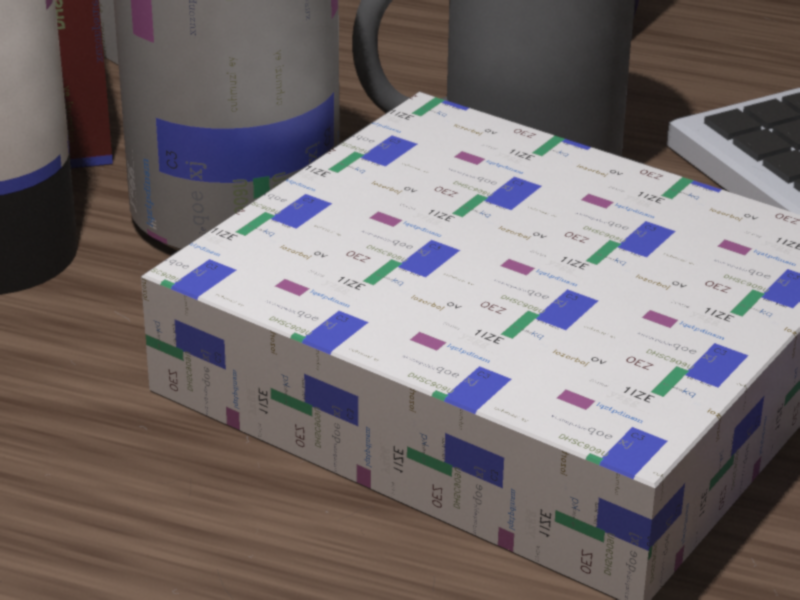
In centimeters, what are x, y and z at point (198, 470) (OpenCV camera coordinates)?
(-6.2, 5.3, 59.3)

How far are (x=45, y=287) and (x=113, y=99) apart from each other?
145 millimetres

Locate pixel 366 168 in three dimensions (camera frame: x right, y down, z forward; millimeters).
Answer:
(-12, -45, 661)

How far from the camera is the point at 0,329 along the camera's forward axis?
65.7 centimetres

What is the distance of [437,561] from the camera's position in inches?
22.01

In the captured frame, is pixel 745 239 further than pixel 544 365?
Yes

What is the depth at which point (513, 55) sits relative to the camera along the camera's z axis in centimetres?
69.8

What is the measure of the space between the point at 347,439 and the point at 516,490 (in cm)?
6.0

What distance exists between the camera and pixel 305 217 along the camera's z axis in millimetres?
633

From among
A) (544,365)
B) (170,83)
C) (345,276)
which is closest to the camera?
(544,365)

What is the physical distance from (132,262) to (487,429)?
0.652 feet

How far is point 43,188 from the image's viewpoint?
2.179 feet

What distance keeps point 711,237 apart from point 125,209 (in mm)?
229

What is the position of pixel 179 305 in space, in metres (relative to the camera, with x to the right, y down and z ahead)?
(-0.069, 0.002, 0.599)

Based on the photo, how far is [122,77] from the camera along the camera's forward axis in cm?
67.6

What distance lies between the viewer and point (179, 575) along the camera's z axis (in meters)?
0.553

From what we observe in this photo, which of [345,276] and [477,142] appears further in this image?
[477,142]

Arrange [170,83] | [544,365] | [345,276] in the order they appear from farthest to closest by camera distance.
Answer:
[170,83] → [345,276] → [544,365]

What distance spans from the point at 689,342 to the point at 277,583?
0.465ft

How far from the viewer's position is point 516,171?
2.167ft

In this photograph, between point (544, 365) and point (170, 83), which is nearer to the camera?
point (544, 365)

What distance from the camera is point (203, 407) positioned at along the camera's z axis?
615mm

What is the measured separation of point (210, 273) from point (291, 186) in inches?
2.36
